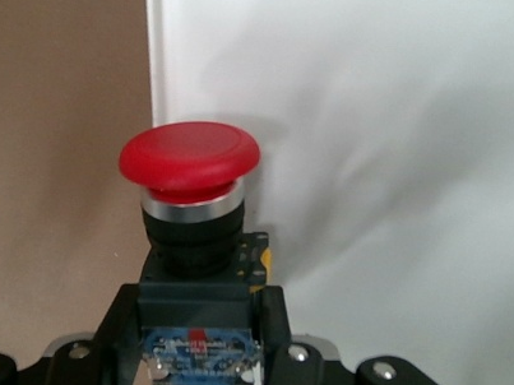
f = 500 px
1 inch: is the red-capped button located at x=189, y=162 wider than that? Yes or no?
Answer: yes
